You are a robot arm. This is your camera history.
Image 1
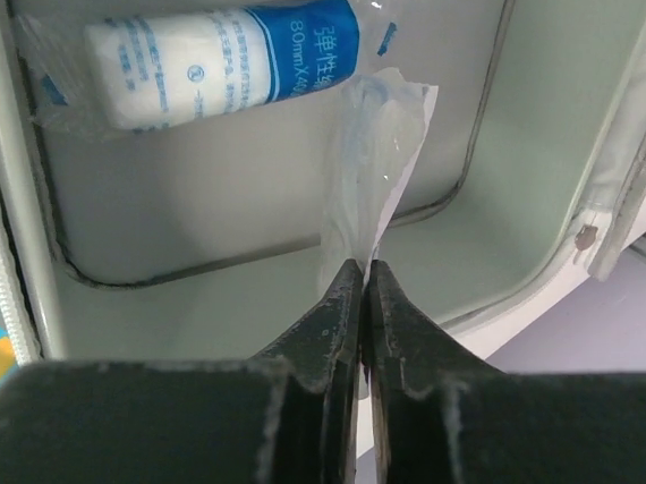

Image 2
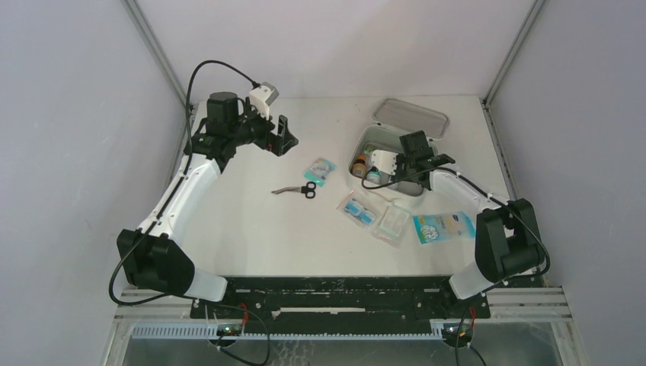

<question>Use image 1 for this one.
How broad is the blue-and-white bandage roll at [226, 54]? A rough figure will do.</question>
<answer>about 0.03 m</answer>
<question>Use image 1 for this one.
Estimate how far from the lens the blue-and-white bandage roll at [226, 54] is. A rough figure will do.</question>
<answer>about 0.14 m</answer>
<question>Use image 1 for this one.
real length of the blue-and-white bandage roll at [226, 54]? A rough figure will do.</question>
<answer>about 0.08 m</answer>
